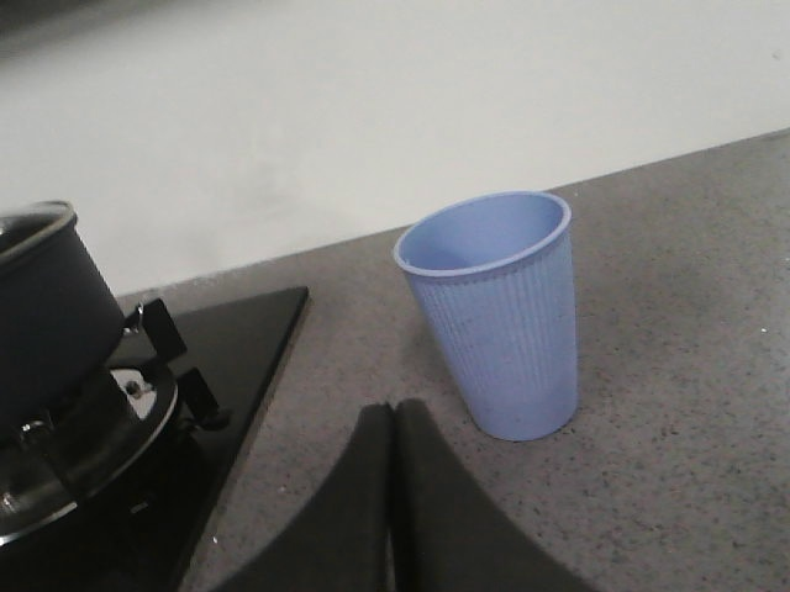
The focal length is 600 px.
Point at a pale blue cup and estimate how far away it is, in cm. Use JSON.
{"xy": [500, 315], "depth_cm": 25.2}
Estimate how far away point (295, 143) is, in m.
0.575
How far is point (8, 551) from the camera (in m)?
0.327
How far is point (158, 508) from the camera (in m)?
0.326
